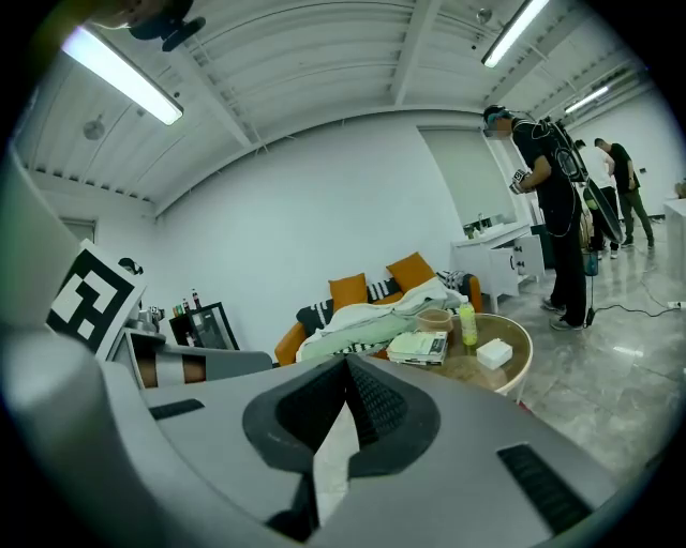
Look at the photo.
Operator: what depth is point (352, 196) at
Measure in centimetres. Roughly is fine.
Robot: 169cm.
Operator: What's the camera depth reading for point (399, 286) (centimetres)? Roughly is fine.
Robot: 164cm.
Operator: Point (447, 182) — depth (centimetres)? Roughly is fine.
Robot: 182cm.
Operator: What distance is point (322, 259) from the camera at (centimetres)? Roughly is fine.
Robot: 172cm.
